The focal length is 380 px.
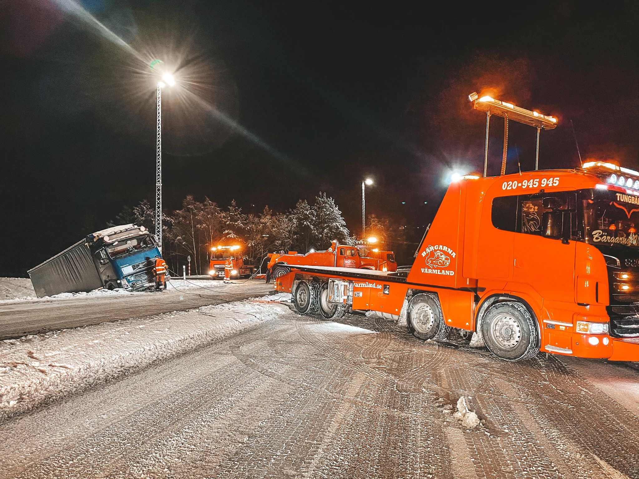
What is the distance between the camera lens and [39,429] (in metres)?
3.89

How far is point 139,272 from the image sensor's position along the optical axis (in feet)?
58.5

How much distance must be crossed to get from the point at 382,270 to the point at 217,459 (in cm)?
1160

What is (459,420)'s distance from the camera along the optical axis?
4.15 m

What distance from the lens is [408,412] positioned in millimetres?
4363

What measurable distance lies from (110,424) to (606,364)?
7.62 meters

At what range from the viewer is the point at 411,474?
3.13 meters

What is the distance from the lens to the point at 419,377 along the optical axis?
5637 mm

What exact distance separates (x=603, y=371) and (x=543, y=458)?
374 centimetres

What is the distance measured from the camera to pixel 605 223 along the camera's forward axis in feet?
19.9

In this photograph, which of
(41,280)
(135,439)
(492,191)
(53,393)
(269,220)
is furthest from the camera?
(269,220)

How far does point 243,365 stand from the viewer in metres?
6.19

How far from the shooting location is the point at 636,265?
611 cm

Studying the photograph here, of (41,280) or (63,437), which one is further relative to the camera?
(41,280)

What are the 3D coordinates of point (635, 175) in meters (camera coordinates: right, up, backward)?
(5.52, 1.13, -6.66)

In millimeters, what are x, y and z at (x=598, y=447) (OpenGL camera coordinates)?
(2682, -1996, -3662)

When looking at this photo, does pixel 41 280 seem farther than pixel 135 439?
Yes

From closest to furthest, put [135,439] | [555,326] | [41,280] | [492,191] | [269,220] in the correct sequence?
[135,439] → [555,326] → [492,191] → [41,280] → [269,220]

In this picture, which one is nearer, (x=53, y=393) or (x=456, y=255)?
(x=53, y=393)

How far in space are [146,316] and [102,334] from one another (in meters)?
2.35

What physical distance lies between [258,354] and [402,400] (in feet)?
9.90

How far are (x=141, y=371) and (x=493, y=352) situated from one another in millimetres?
5887

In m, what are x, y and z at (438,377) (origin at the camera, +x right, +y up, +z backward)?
(1.76, -2.04, -5.62)
